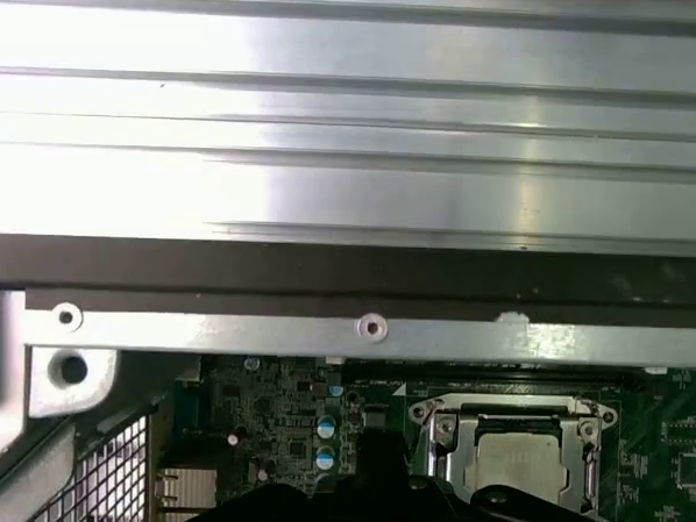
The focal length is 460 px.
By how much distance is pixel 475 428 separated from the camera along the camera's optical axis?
215 mm

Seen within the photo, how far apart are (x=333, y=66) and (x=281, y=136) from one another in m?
0.05

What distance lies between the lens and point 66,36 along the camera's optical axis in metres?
0.24

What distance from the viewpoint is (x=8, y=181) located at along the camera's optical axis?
245mm

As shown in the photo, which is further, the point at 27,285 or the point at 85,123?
the point at 85,123

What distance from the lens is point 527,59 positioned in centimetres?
24.5

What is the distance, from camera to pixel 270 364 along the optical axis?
0.22m

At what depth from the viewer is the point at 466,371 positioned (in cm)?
22.2

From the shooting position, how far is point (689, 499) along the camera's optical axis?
0.22 metres

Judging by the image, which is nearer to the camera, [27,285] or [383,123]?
[27,285]

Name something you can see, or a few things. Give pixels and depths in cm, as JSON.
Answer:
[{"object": "cpu", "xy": [519, 458], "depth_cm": 21.5}]

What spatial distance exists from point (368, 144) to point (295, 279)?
7.30 inches

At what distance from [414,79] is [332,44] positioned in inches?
1.86

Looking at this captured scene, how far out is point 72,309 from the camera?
7.4cm

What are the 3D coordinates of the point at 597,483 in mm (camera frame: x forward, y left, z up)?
(218, -121, -107)

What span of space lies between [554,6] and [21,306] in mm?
276

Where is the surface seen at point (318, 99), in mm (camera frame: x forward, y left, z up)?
(246, 16, 85)

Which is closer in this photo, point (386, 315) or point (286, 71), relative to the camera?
point (386, 315)
